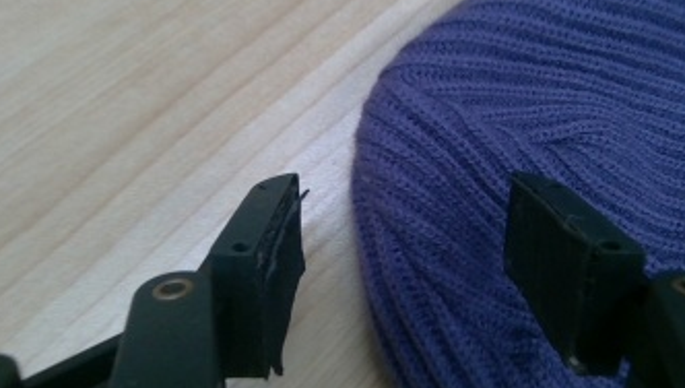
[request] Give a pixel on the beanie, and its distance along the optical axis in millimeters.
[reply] (603, 110), 127 mm
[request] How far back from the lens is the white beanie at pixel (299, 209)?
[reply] not in view
